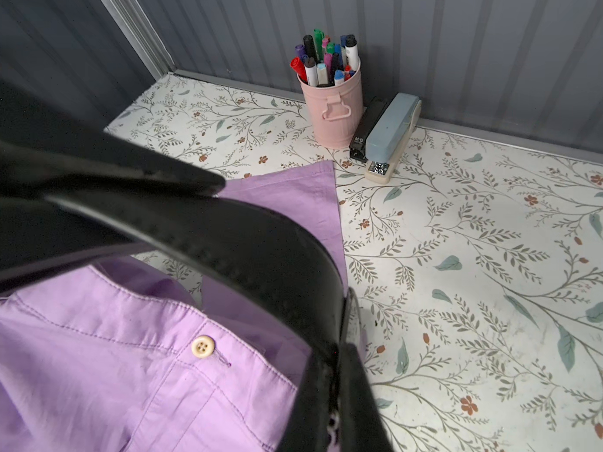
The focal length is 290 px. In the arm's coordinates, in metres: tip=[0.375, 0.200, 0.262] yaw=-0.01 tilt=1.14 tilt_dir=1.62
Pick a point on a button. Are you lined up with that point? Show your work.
Button: pixel (203, 346)
Where the gripper would land if it went straight down: (339, 360)
Offset right in the picture ≈ -0.114 m
Offset up in the picture ≈ 0.031 m
Picture right, in the arm's axes = (cos(yaw), sin(yaw)) = (cos(-0.01), sin(-0.01)) = (1.000, -0.010)
Picture up, in the arm's axes = (-sin(yaw), cos(yaw)) = (0.010, 1.000)
Move = offset right × picture right + offset up × picture up = -0.114 × (1.000, -0.010) + 0.031 × (0.010, 1.000) = (-0.114, 0.032) m
New position = tip + move = (0.375, 0.200) + (-0.114, 0.032) = (0.261, 0.232) m
Distance to move = √((-0.114)² + 0.032²) = 0.118 m
Lined up (within 0.02 m)? 0.118 ≥ 0.02, so no
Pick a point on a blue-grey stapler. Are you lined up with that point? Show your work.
Blue-grey stapler: pixel (392, 132)
Where the gripper would land if it went straight down: (339, 360)
Offset right in the picture ≈ 0.051 m
Offset up in the picture ≈ 0.297 m
Picture right, in the arm's axes = (cos(yaw), sin(yaw)) = (cos(-0.01), sin(-0.01)) = (1.000, -0.010)
Picture up, in the arm's axes = (-sin(yaw), cos(yaw)) = (0.010, 1.000)
Move = offset right × picture right + offset up × picture up = 0.051 × (1.000, -0.010) + 0.297 × (0.010, 1.000) = (0.054, 0.296) m
New position = tip + move = (0.375, 0.200) + (0.054, 0.296) = (0.429, 0.496) m
Distance to move = √(0.054² + 0.296²) = 0.301 m
Lined up (within 0.02 m)? 0.301 ≥ 0.02, so no
